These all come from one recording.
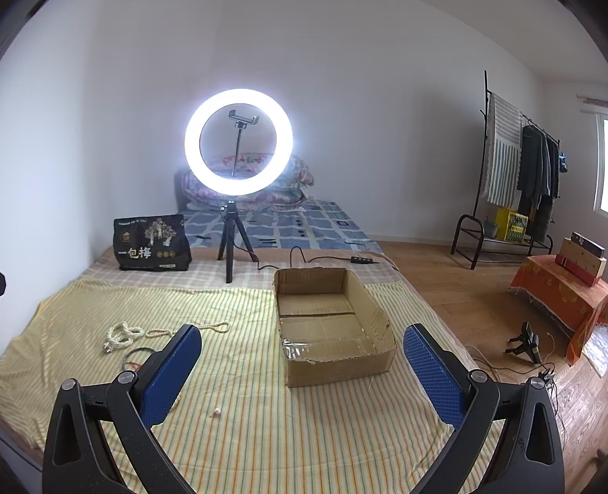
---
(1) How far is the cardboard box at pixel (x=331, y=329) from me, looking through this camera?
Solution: About 42 cm.
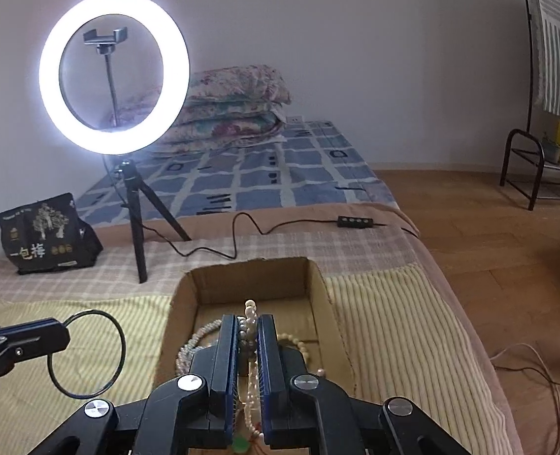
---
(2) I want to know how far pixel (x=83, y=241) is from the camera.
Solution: About 49 cm.
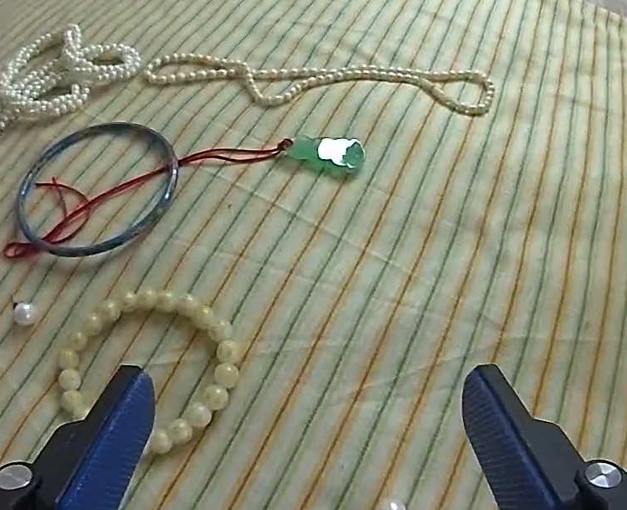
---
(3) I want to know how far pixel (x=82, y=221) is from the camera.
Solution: About 19 cm.
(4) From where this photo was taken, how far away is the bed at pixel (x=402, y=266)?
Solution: About 18 cm.
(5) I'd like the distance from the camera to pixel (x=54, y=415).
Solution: About 15 cm.
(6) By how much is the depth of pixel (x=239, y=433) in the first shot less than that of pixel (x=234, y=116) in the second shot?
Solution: 89 cm.
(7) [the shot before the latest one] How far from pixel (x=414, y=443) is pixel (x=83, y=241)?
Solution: About 59 cm.
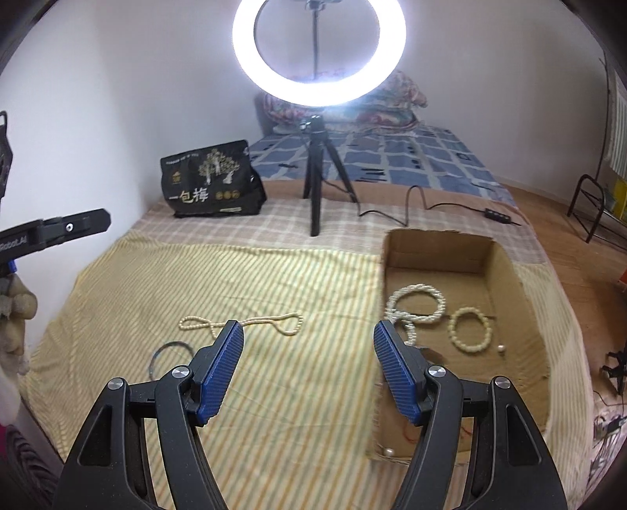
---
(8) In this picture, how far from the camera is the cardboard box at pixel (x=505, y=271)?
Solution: About 23 cm.
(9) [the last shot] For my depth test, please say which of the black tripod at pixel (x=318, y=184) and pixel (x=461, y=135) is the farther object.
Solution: Pixel (x=461, y=135).
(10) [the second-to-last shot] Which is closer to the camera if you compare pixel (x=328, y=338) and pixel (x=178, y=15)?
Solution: Pixel (x=328, y=338).
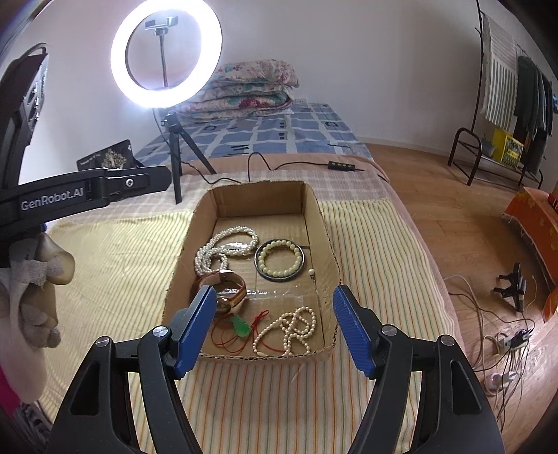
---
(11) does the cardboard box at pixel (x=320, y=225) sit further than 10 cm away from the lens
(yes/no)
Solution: Yes.
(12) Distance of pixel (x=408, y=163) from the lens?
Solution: About 126 cm.
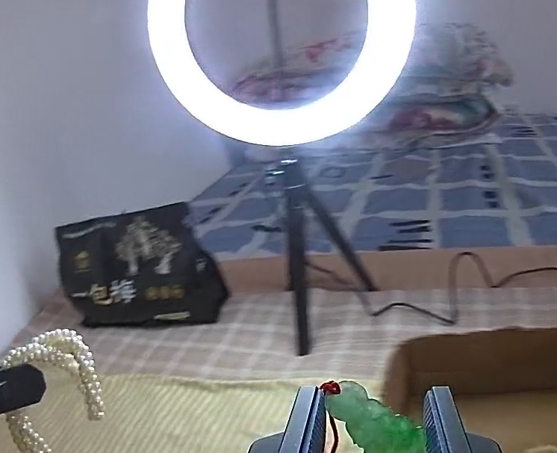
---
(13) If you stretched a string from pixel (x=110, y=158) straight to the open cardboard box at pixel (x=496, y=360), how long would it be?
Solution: About 81 cm.
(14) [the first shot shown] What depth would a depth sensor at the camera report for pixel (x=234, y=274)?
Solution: About 61 cm.
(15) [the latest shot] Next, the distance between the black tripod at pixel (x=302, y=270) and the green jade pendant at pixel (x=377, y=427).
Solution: About 38 cm.
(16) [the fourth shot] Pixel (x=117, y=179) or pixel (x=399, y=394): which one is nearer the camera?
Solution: Pixel (x=399, y=394).
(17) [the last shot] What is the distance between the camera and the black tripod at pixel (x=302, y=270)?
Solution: About 48 cm.
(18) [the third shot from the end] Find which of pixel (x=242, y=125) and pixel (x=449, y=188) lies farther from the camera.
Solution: Pixel (x=242, y=125).
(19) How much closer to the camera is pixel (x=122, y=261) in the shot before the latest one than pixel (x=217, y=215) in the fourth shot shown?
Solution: 17 cm.
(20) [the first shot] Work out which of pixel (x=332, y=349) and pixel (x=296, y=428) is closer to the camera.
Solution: Pixel (x=296, y=428).
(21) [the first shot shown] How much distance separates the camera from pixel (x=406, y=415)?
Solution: About 25 cm.
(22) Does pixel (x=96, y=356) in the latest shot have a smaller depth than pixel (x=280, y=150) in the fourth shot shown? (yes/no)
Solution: Yes.
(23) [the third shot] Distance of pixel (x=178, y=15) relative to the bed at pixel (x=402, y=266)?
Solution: About 19 cm.
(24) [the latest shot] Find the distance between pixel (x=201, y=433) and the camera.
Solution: About 39 cm.
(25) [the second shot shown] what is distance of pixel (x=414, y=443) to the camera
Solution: About 5 cm.
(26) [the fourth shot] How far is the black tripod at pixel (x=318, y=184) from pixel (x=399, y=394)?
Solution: About 36 cm.
